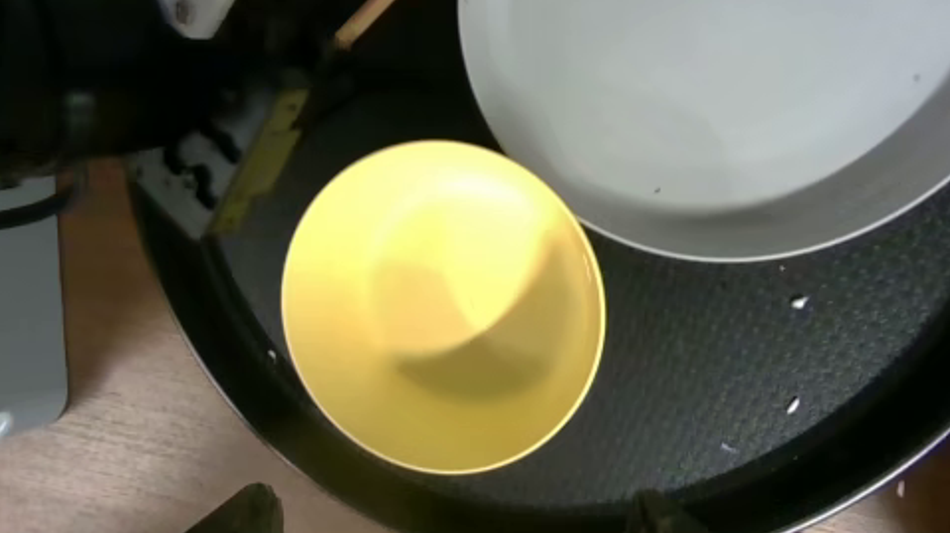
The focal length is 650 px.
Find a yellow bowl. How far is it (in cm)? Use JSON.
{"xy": [445, 306], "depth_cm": 27.5}
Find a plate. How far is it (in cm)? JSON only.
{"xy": [752, 68], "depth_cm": 22.9}
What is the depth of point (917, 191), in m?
0.206
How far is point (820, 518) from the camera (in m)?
0.230
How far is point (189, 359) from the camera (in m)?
0.324
